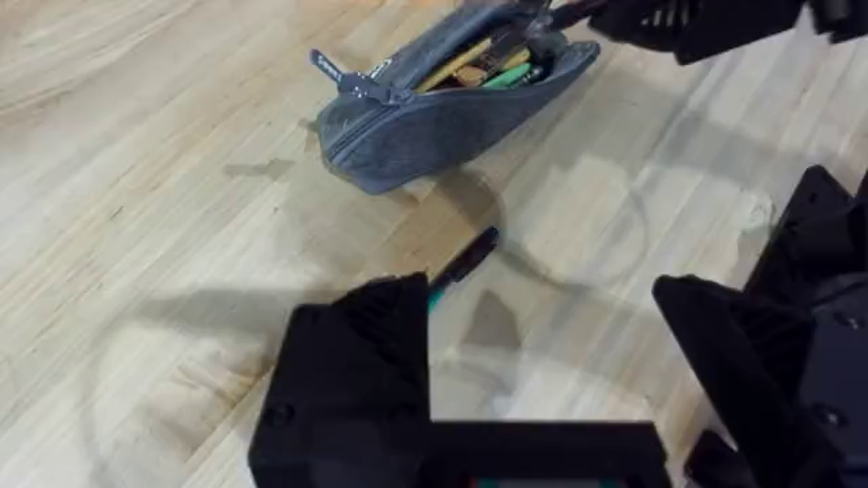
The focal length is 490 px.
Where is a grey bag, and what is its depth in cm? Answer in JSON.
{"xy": [399, 133], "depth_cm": 33.3}
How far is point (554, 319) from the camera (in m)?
0.41
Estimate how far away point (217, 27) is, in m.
0.38
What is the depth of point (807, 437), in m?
0.10
